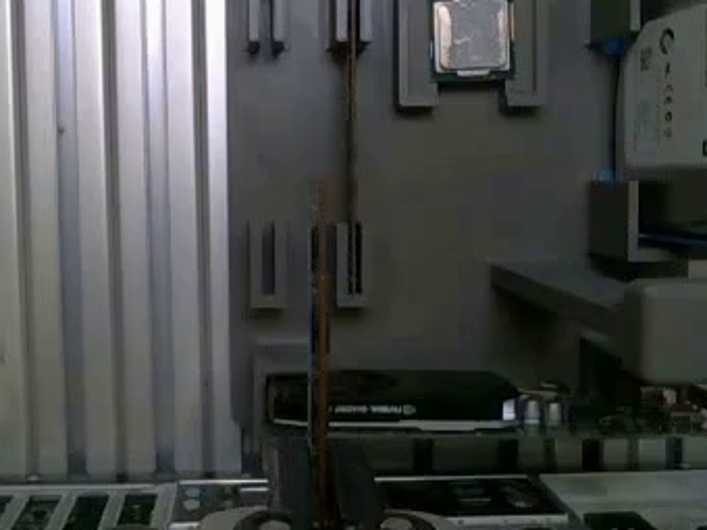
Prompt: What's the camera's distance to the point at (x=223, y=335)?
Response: 36.4 cm

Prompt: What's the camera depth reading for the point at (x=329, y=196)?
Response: 35.8 cm

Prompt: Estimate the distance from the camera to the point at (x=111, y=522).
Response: 31.9 cm

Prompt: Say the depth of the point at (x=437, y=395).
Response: 30.5 cm

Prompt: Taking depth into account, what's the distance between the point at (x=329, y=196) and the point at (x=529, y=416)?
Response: 12.2 cm

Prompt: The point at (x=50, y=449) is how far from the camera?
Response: 35.8 cm

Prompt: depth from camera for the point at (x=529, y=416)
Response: 31.1 cm

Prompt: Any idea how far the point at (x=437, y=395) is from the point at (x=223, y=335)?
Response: 10.7 cm

